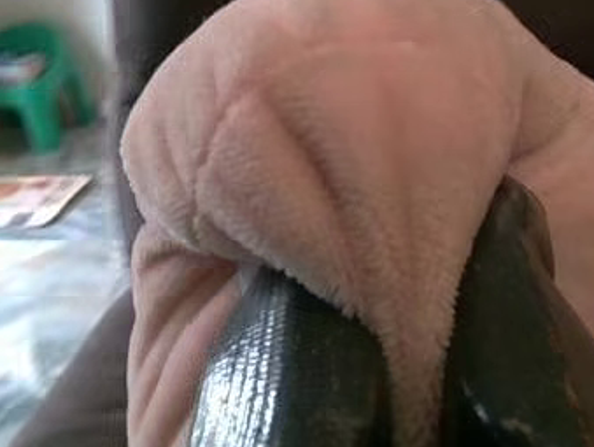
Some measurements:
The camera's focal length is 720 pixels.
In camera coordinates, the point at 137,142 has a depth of 3.6 in.
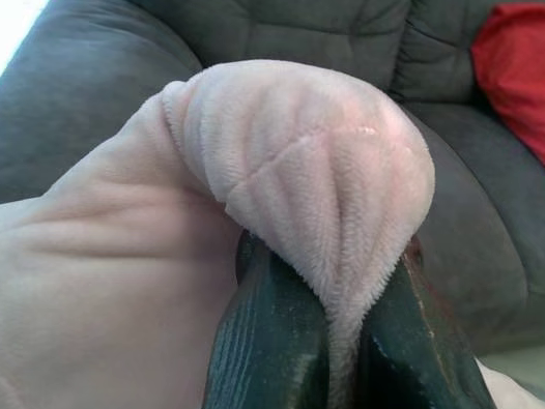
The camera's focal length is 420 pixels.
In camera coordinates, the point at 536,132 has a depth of 32.2 in.
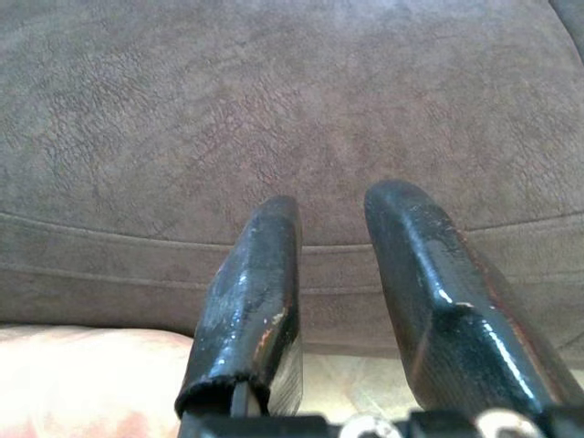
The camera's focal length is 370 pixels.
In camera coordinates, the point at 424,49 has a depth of 9.5 in.
